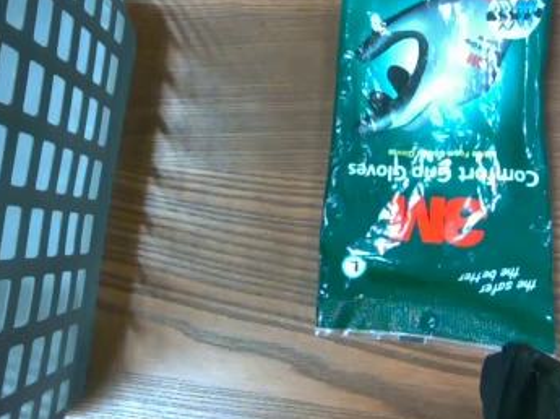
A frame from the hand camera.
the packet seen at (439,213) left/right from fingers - 12.4 cm to the right.
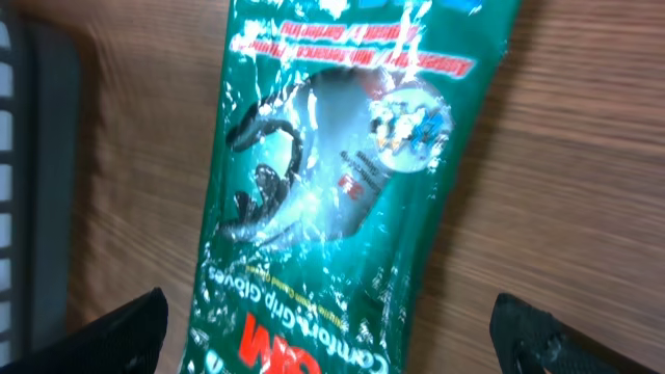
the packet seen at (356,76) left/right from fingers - 1.1 cm to the right.
